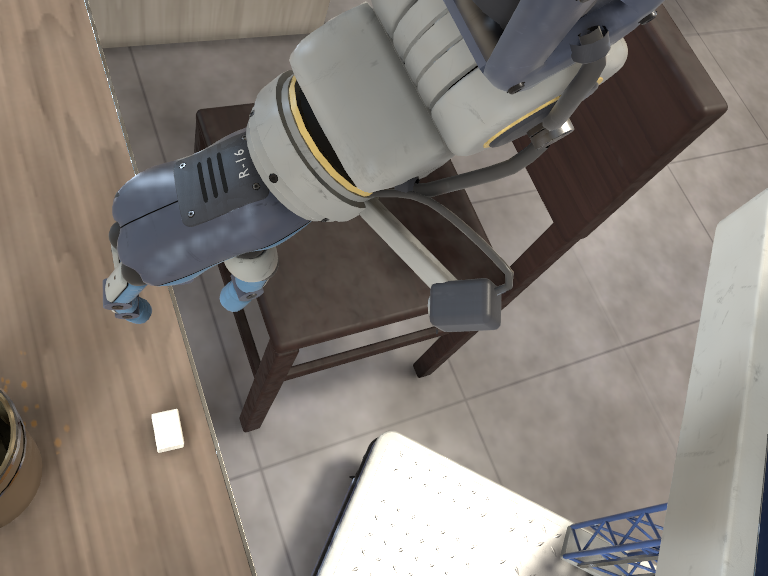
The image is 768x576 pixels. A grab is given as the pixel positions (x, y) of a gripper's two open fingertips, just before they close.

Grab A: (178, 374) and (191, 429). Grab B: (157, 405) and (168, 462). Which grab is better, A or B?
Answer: B

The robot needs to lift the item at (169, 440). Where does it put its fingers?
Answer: [[138, 439], [197, 426]]

